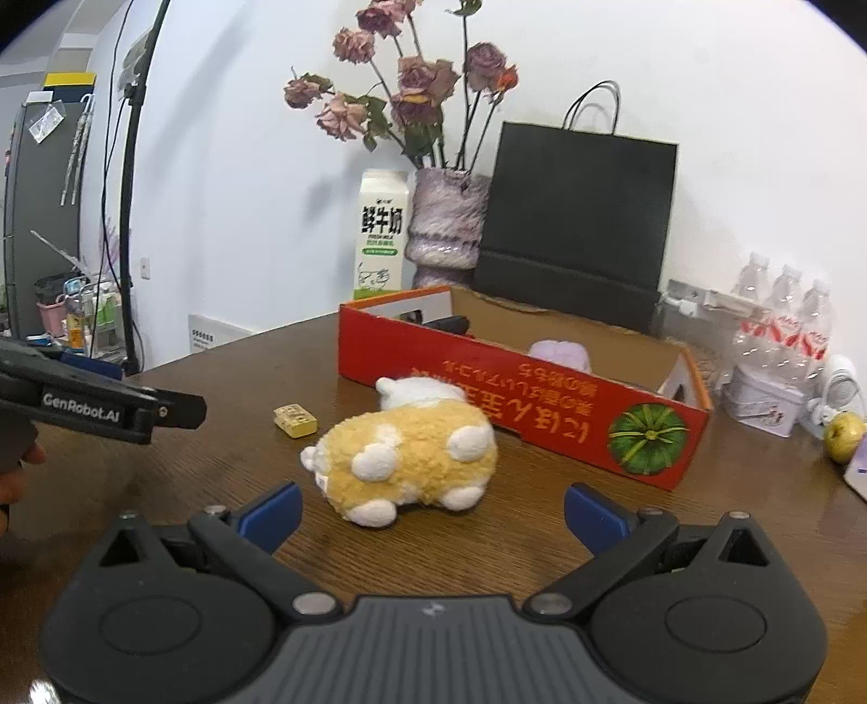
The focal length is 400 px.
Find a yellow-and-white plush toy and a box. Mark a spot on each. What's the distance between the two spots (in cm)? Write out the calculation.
Yellow-and-white plush toy: pixel (428, 448), depth ≈ 20.2 cm
Box: pixel (612, 431), depth ≈ 27.2 cm
Offset in the image plane ≈ 13.2 cm
Depth offset = 27.2 − 20.2 = 7.0 cm
Total distance = √(offset in the image plane² + depth offset²) = √(13.2² + 7.0²) = 14.9 cm
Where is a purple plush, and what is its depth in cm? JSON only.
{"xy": [561, 350], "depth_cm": 34.7}
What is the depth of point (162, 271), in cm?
114.6
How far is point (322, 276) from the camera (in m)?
0.824
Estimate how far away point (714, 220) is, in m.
0.459
